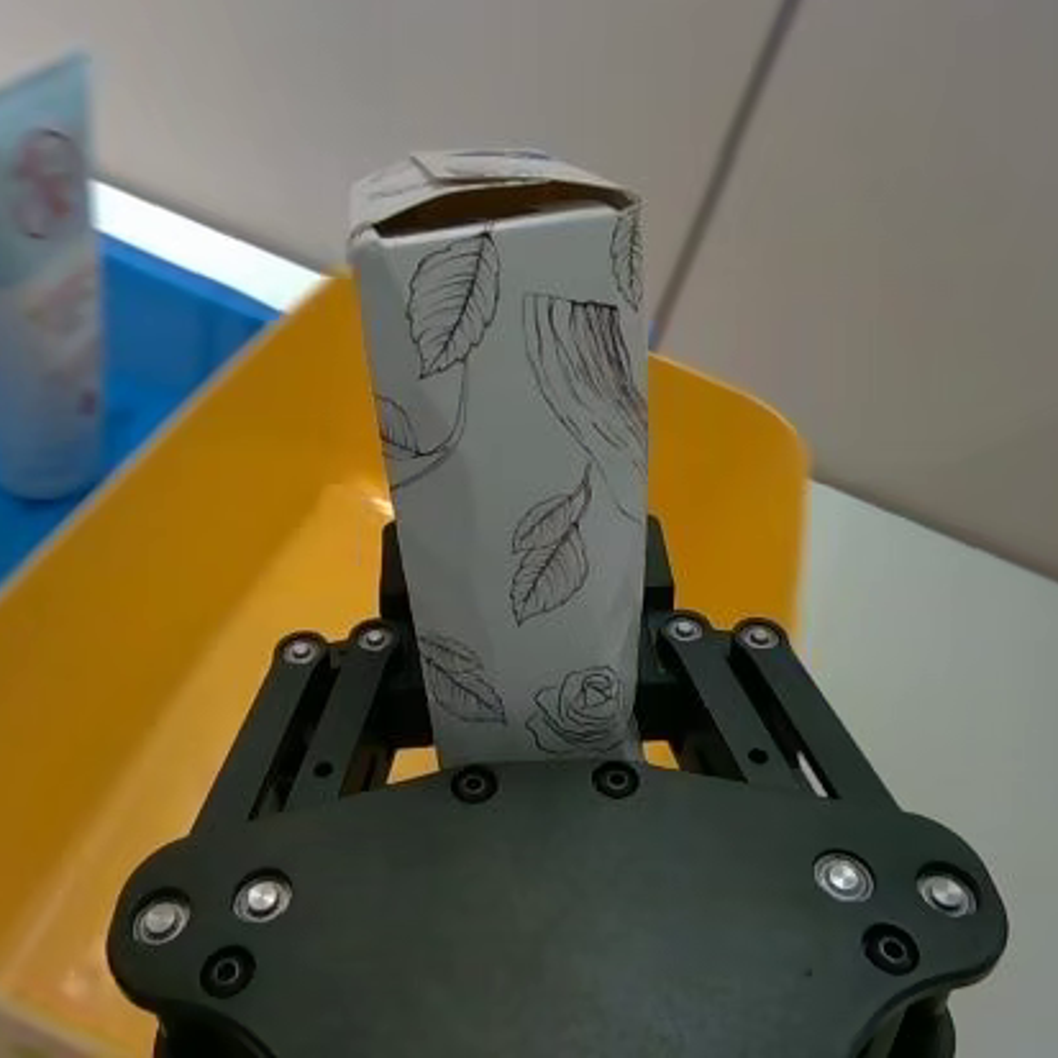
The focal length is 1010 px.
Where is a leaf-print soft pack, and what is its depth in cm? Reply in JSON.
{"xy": [498, 262], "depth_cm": 11.0}
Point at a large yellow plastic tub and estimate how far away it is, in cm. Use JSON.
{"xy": [55, 749], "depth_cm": 27.6}
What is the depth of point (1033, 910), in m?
0.391
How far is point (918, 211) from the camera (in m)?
0.484
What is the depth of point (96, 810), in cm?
30.7
